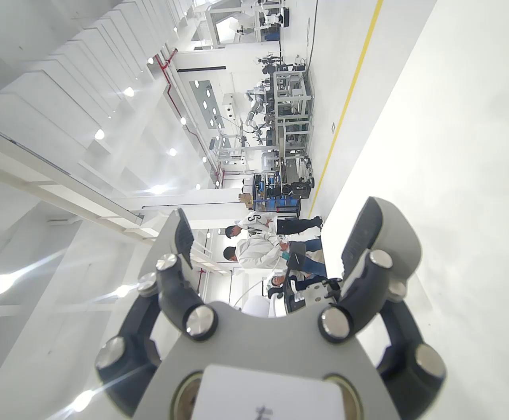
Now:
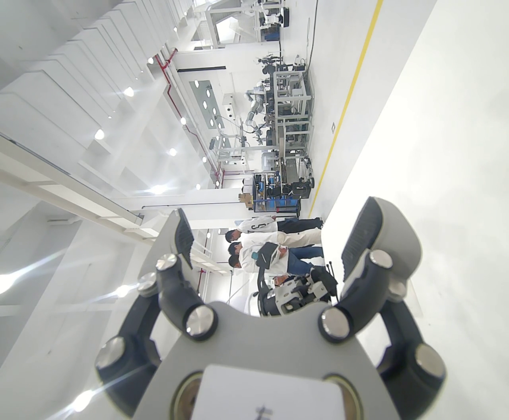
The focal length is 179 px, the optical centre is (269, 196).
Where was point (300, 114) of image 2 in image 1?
[300, 114]
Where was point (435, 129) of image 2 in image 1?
[435, 129]
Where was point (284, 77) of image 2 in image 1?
[284, 77]
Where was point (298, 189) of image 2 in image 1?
[298, 189]
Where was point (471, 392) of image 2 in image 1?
[470, 392]
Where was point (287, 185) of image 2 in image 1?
[287, 185]
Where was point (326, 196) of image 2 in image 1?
[326, 196]
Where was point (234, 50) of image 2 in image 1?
[234, 50]
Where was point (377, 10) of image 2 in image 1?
[377, 10]
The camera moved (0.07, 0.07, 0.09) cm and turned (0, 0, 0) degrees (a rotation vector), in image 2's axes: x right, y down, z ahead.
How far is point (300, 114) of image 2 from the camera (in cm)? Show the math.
In image 1: (300, 114)
Lens distortion: small
With the camera's turn undone = (300, 114) rotated by (0, 0, 0) degrees = (300, 114)
Parallax in x = 300 − 300 = 0 px, too small to triangulate
Depth ≈ 387.6 cm
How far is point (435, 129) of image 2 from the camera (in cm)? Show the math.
In image 1: (435, 129)
Lens distortion: small
With the camera's turn undone = (435, 129) rotated by (0, 0, 0) degrees = (435, 129)
Parallax in x = 435 − 435 = 0 px, too small to triangulate
Depth ≈ 24.9 cm
